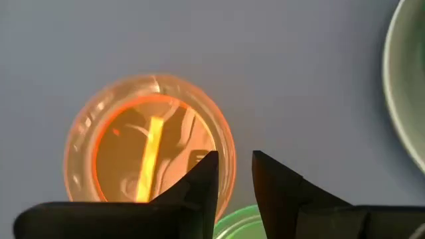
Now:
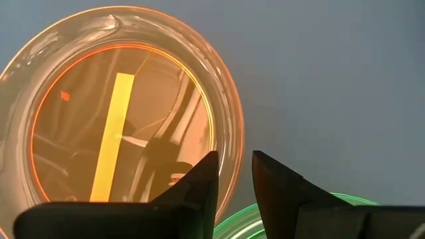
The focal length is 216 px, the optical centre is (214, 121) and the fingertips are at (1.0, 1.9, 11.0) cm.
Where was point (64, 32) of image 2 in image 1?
[116, 92]
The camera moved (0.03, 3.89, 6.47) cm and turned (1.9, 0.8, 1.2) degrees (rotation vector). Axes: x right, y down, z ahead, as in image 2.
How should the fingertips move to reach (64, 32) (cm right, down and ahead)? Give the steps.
Same point in image 1: (116, 92)
Lens distortion: small
Corrected for the turn = (116, 92) rotated by (-1.9, -0.8, -1.2) degrees = (112, 101)
Shift in y = 101 − 32 = 69 px
Pixels from centre = 101 − 121 = -20 px
Depth = (focal length × move down − pixels from centre × move ahead) / shift = (216 × 3.89 − (-20) × 6.47) / 69 = (840.24 − (-129.4)) / 69 = 969.64 / 69 = 14.1 cm
Right of the camera ≈ -10.0 cm
Down from the camera ≈ -5.9 cm
Offset = (right, down, depth) − fingertips = (-10.0, -5.9, 14.1) − (1.0, 1.9, 11.0) = (-11.0, -7.8, 3.1) cm
Between the fingers? no
